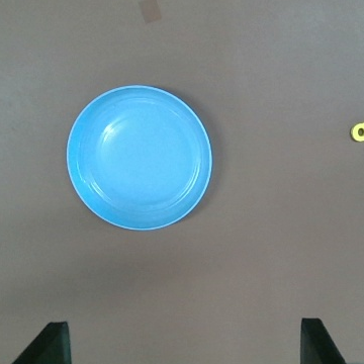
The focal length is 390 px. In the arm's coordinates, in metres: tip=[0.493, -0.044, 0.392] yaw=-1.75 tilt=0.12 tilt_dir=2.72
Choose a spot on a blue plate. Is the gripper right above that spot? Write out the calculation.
Blue plate: at (139, 157)
Spot straight below the gripper: (212, 168)
Error right in the image ≈ -0.101 m
Error up in the image ≈ 0.019 m
Image right, in the arm's axes = (cos(yaw), sin(yaw)) = (cos(-1.75), sin(-1.75)) = (-0.178, -0.984)
Image up, in the arm's axes = (-sin(yaw), cos(yaw)) = (0.984, -0.178)
Move = error right × image right + error up × image up = -0.101 × (-0.178, -0.984) + 0.019 × (0.984, -0.178) = (0.037, 0.096) m
Goal = tip + move = (0.493, -0.044) + (0.037, 0.096) = (0.530, 0.052) m
Distance to move = √(0.037² + 0.096²) = 0.103 m
Lined up (within 0.02 m)? 0.103 ≥ 0.02, so no
